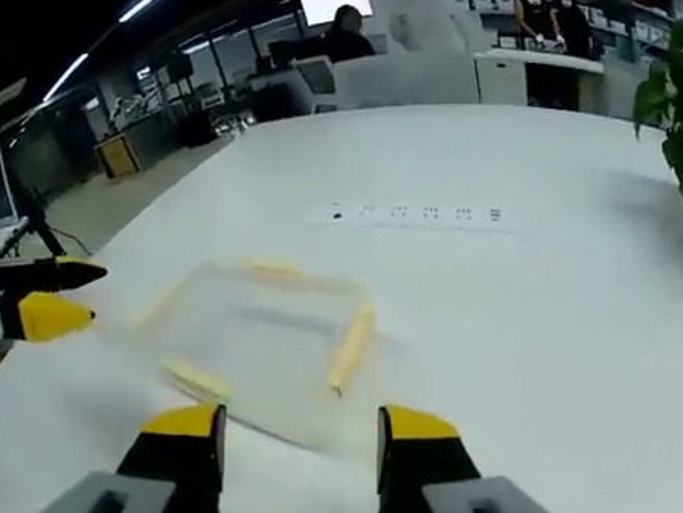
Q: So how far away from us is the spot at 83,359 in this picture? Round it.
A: 29 cm.
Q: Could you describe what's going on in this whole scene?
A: A gripper is held over a large white table, where a clear, blurry item with yellowish pieces along its edges sits near the jaws, and another gripper tip reaches in from the left. A strip with small dark markings lies further back, and leaves poke in at the right. Behind the table is a dim indoor space with strip lights, shelves and a few people.
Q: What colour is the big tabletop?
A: The tabletop is white.
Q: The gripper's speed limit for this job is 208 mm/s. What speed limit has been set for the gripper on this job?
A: The gripper's speed limit is 208 mm/s.
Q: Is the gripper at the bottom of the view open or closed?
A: It is open, with a clear gap between its two jaws.
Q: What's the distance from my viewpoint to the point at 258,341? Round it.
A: 29 cm.
